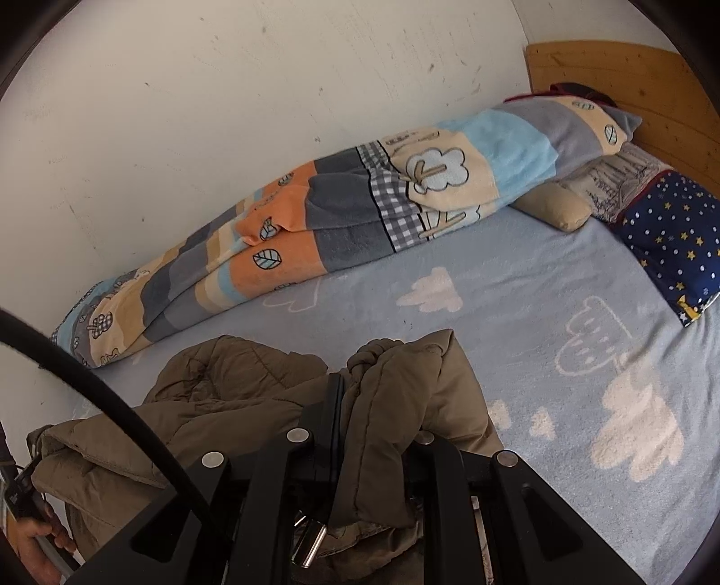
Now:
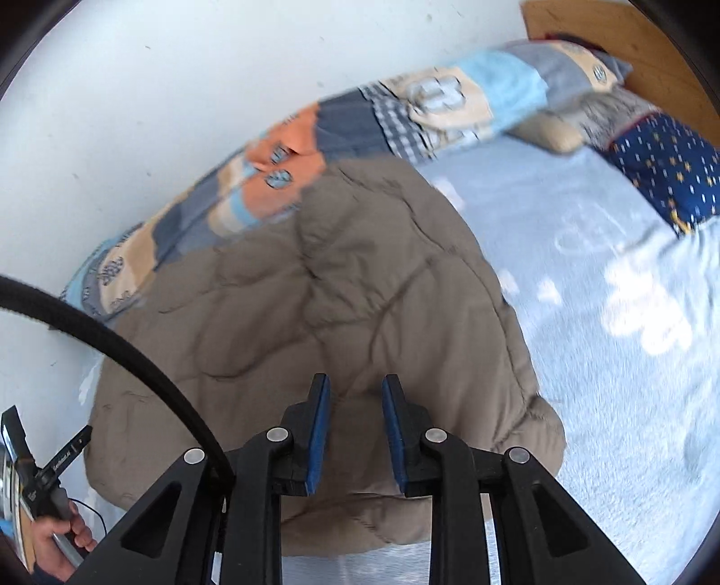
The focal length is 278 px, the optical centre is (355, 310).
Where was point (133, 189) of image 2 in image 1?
[127, 233]
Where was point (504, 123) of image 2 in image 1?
[509, 198]
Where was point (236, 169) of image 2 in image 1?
[225, 240]
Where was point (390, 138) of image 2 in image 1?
[387, 219]
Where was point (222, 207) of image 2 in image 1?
[209, 281]
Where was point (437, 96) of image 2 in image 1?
[440, 173]
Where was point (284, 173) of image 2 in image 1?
[273, 253]
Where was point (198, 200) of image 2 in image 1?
[185, 270]
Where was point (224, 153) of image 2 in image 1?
[218, 207]
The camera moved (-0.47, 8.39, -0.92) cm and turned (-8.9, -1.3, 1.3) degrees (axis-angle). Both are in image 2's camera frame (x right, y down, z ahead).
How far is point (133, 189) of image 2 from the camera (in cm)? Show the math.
Same point in image 1: (127, 233)
Lens distortion: too large to triangulate
Depth: about 79.8 cm
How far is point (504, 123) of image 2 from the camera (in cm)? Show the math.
Same point in image 1: (509, 198)
Lens distortion: too large to triangulate
Depth: about 37.1 cm
